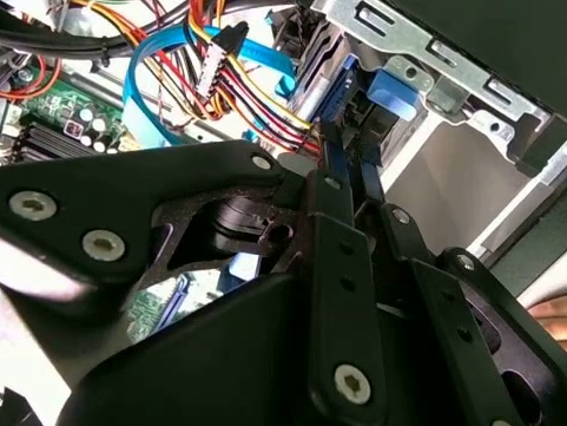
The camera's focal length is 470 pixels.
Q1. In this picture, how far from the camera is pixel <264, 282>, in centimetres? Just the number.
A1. 9

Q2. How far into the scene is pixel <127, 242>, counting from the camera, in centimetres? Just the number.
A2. 7

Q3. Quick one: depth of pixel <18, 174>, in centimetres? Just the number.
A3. 7

